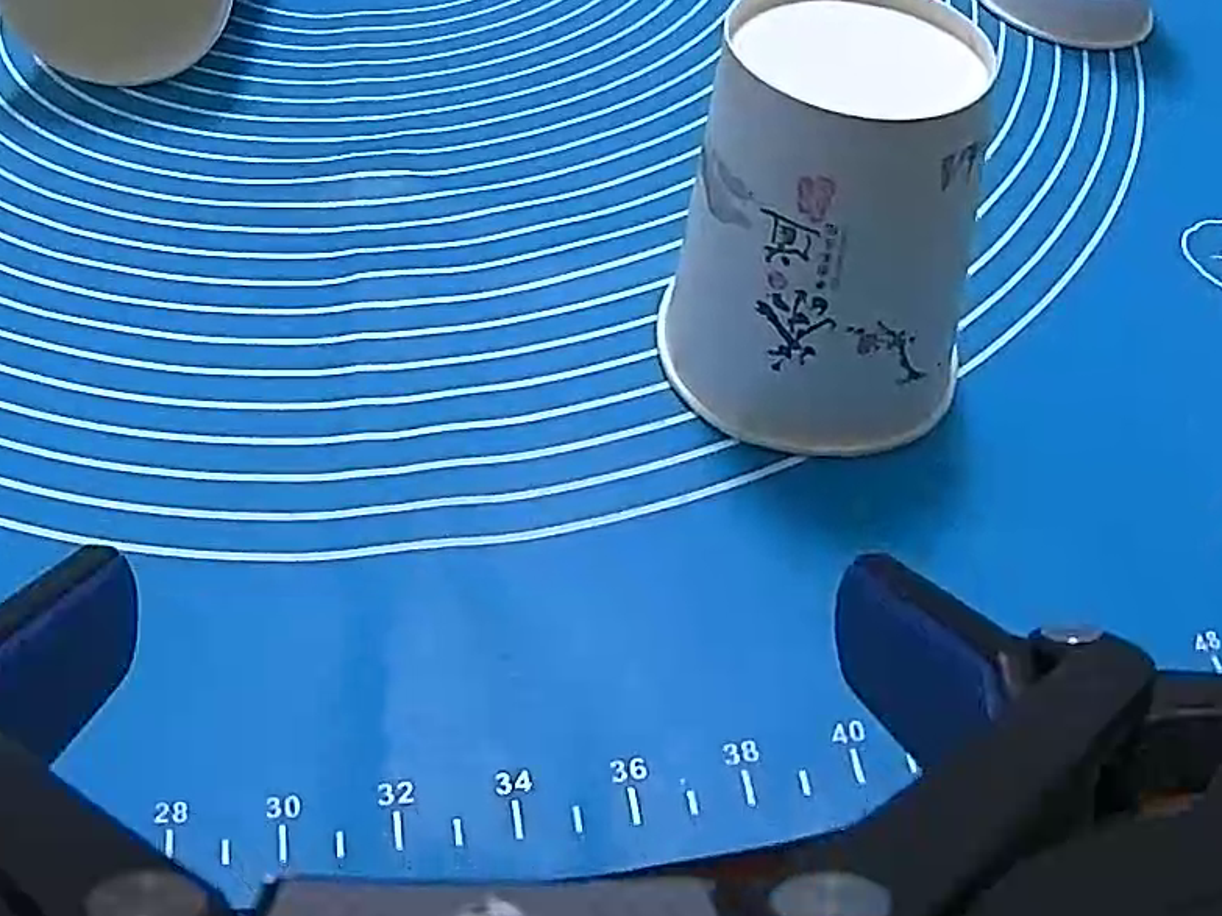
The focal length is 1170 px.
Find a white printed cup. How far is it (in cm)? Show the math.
Position in the image: (807, 326)
Opposite edges: (693, 196), (973, 235)
Apparent size = sqrt((973 - 693)^2 + (235 - 196)^2) = 283 px
True size: about 5.4 cm
Distance = focal length * true size / apparent size = 1170 * 5.4 / 283 = 22.3 cm
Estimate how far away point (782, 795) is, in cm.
17.8
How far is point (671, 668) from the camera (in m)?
0.20
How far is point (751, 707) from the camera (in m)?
0.19
